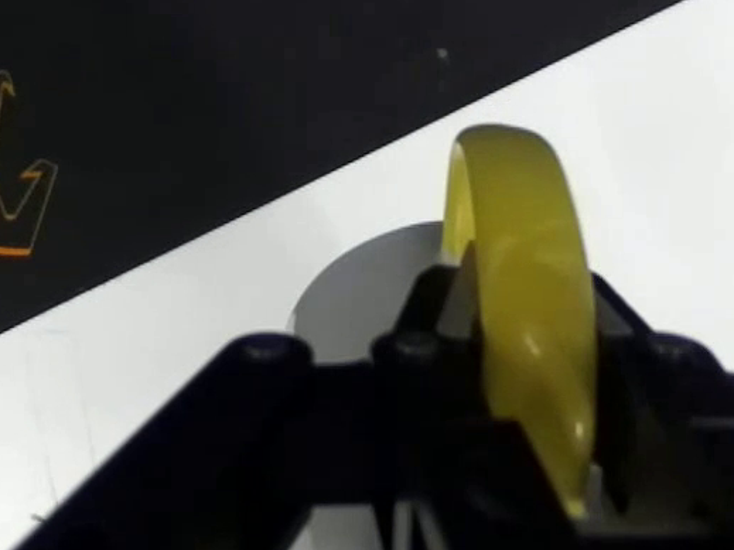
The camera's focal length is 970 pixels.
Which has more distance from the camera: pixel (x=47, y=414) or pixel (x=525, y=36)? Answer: pixel (x=47, y=414)
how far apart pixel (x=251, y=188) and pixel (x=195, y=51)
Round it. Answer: approx. 5 cm
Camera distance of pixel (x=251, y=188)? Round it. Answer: approx. 31 cm
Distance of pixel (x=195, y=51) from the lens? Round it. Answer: approx. 28 cm
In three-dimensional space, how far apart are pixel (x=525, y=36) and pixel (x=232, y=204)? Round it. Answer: approx. 11 cm
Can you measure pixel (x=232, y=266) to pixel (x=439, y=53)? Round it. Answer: approx. 10 cm
